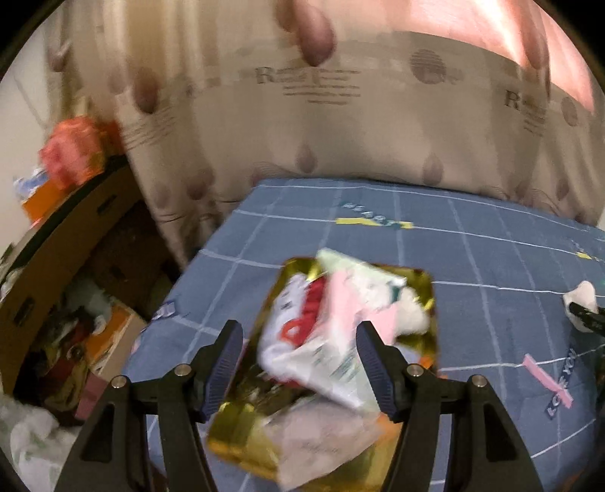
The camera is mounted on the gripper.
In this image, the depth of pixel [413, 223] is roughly 37.6 cm.
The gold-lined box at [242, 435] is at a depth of 17.4 cm.
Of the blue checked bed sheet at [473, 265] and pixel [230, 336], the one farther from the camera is the blue checked bed sheet at [473, 265].
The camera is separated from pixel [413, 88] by 31.0 cm.
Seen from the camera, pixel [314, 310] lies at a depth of 20.5 cm.
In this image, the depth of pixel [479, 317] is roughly 22.3 cm.
